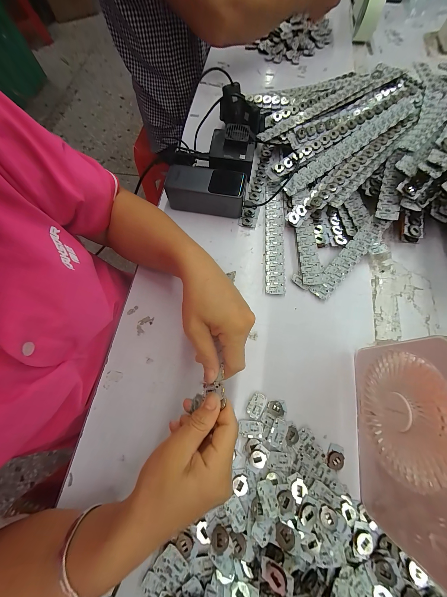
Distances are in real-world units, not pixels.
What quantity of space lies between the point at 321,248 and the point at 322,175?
0.133 meters

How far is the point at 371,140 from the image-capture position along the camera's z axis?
354 mm

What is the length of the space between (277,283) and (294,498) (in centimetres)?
25.7

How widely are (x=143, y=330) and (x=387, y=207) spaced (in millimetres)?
408

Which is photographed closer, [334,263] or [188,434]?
[188,434]

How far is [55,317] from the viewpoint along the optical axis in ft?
0.635

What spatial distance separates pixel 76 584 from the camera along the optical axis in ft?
0.523

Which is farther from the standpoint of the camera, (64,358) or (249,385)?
(249,385)

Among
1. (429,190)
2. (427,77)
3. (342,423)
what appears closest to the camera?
(342,423)

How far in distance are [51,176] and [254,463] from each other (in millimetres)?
380

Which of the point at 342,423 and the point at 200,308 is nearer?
the point at 200,308

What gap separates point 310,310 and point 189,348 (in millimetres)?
186

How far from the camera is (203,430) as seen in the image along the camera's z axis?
0.625 ft

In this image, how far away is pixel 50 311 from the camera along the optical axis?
0.623 feet

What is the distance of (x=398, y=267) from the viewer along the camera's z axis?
0.332 meters

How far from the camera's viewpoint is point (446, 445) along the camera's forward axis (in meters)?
0.182

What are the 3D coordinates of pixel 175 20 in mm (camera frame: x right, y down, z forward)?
(-109, -628, 472)

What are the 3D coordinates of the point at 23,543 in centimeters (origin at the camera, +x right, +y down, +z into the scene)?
(-18.1, 22.2, 18.9)

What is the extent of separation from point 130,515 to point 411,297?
42.6 centimetres

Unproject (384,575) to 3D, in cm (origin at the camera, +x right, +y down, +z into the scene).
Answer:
(15.9, 27.2, 20.5)

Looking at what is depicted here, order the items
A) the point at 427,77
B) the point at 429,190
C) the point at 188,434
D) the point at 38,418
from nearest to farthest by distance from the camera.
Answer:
1. the point at 188,434
2. the point at 38,418
3. the point at 429,190
4. the point at 427,77

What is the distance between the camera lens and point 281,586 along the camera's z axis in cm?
18.7

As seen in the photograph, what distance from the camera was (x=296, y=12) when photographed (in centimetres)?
51.3
